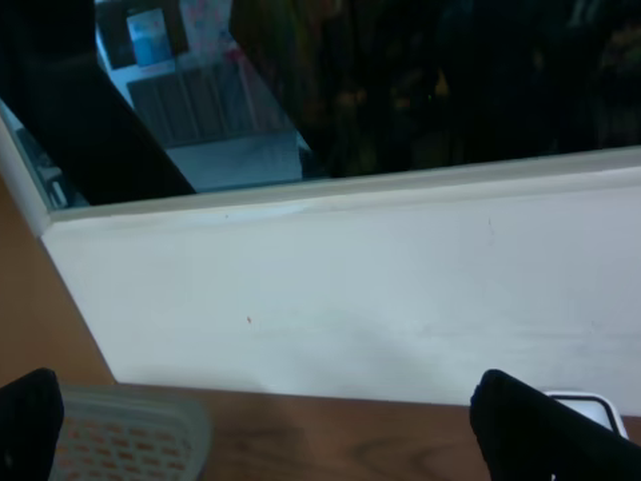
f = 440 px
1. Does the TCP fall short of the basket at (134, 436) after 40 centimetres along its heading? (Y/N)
N
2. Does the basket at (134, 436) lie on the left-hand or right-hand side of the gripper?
left
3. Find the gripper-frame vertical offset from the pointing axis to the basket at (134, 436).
32.2 centimetres down
